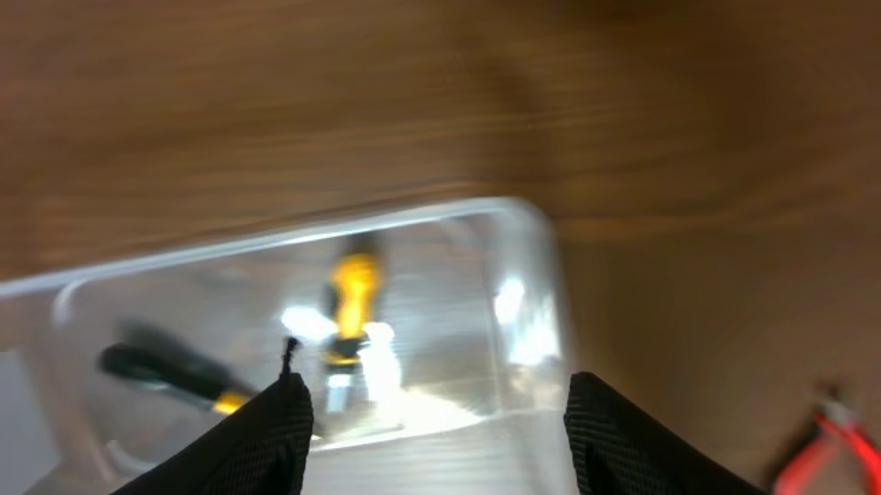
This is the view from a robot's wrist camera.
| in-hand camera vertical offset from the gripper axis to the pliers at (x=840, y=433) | down by 7.4 in |
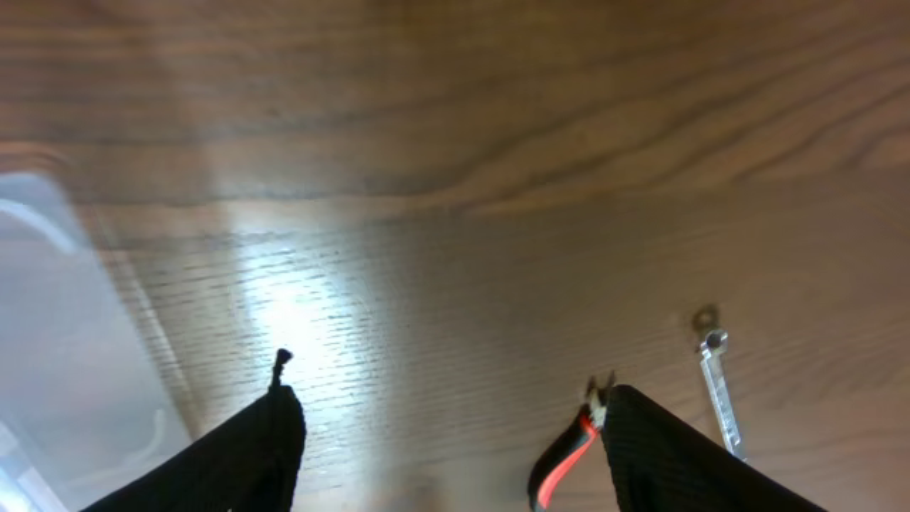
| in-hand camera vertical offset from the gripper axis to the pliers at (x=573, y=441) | down by 6.3 in |
